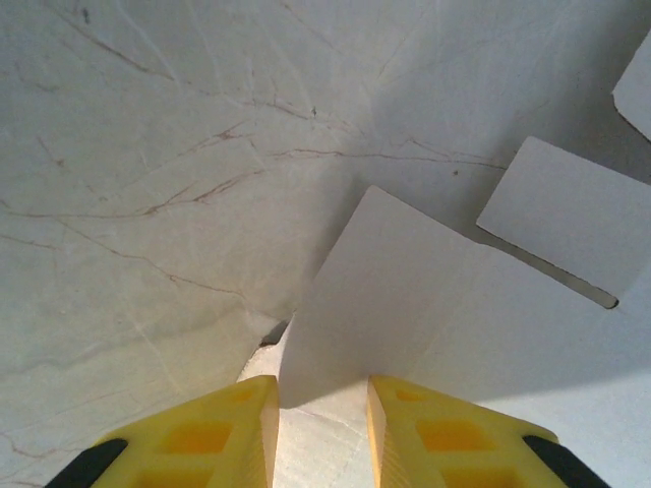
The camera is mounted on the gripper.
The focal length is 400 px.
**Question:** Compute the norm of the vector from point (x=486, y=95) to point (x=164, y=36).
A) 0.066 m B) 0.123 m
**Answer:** A)

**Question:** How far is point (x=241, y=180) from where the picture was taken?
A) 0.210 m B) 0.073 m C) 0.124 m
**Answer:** B)

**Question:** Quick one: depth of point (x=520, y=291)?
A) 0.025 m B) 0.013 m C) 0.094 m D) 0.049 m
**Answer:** C)

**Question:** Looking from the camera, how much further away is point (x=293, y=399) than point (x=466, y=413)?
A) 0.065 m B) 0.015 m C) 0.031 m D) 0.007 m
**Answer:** C)

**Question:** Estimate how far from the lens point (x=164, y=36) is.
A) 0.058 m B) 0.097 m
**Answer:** A)

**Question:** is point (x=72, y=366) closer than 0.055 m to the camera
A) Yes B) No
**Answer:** B)

